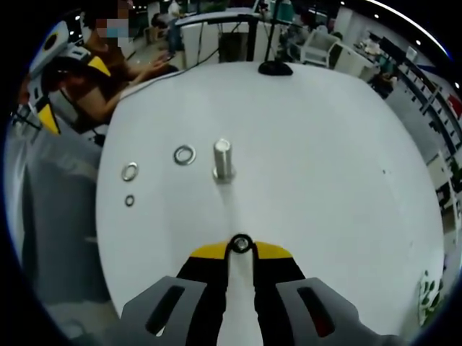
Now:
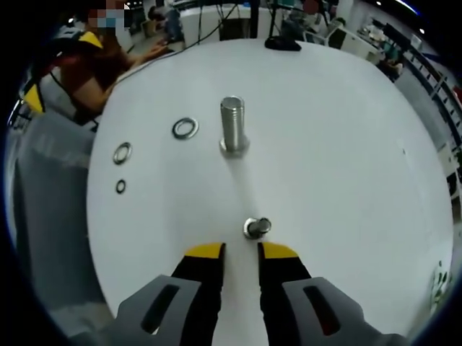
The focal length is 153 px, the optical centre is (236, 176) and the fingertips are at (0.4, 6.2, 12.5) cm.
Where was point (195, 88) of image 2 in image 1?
[193, 116]
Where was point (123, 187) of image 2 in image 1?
[131, 201]
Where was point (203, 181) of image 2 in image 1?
[198, 202]
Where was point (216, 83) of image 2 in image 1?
[212, 111]
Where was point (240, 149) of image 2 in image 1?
[229, 176]
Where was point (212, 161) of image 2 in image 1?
[206, 186]
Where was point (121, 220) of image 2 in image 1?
[130, 229]
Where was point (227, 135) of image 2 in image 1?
[219, 167]
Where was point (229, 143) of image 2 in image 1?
[220, 172]
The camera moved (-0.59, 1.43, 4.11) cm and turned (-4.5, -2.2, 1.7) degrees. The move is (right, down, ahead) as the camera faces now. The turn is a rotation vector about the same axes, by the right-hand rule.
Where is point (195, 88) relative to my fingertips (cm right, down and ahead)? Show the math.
Match in image 1: (193, 116)
Lens distortion: too large to triangulate
Estimated depth ≈ 21.9 cm
Right of the camera ≈ -6.8 cm
Down from the camera ≈ -14.7 cm
From the fingertips = (right, down, depth) - fingertips = (-6.8, -14.7, 21.9) - (0.4, 6.2, 12.5) = (-7.2, -20.9, 9.4) cm
Is that point where the fingertips would close? no
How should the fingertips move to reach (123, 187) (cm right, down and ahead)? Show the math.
Match in image 1: (131, 201)
Lens distortion: too large to triangulate
Estimated depth ≈ 15.5 cm
Right of the camera ≈ -14.3 cm
Down from the camera ≈ 1.4 cm
From the fingertips = (right, down, depth) - fingertips = (-14.3, 1.4, 15.5) - (0.4, 6.2, 12.5) = (-14.7, -4.8, 3.0) cm
Is that point where the fingertips would close? no
